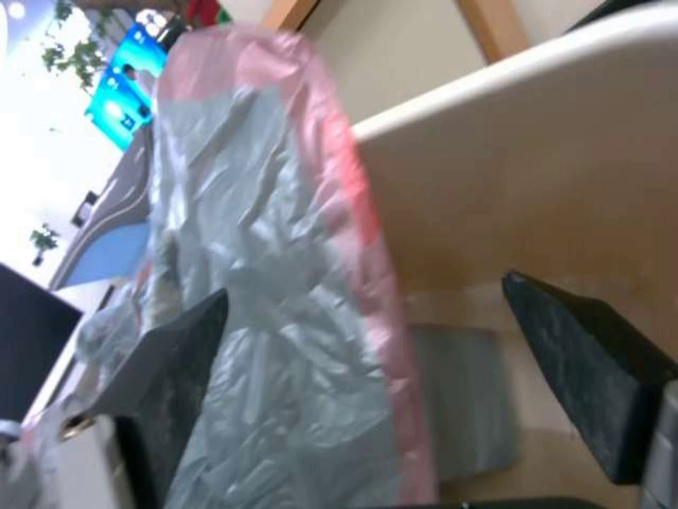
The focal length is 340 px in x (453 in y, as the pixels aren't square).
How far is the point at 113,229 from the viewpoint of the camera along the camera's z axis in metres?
5.79

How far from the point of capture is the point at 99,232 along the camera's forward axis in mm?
5683

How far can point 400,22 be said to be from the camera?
12.84 inches

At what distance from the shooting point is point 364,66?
359 millimetres

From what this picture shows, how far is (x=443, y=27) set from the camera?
322 mm

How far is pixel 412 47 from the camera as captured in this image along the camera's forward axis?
0.34 metres

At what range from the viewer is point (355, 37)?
341mm

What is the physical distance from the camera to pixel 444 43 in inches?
13.05
